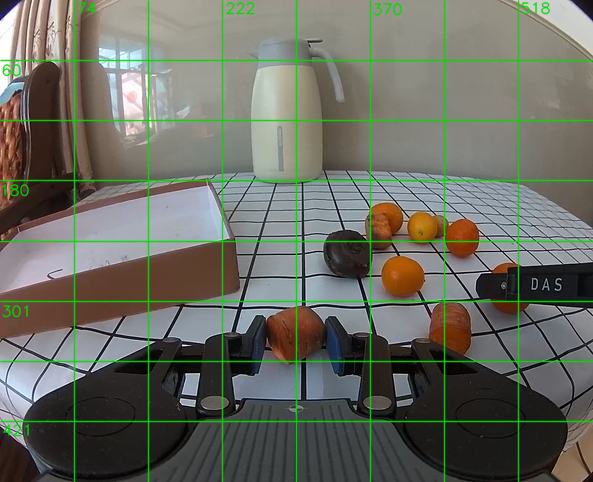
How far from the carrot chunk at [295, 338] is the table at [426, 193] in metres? 0.413
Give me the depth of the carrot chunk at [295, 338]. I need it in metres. 0.134
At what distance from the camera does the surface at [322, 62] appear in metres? 0.483
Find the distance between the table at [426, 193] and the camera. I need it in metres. 0.443
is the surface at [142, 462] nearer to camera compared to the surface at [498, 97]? Yes.
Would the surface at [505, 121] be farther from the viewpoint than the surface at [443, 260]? Yes.
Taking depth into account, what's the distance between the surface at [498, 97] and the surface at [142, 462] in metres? 0.826
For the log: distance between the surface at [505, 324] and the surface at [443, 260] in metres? 0.100
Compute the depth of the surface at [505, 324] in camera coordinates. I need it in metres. 0.165
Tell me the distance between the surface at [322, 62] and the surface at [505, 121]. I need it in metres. 0.491
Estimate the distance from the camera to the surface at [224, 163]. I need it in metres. 0.600
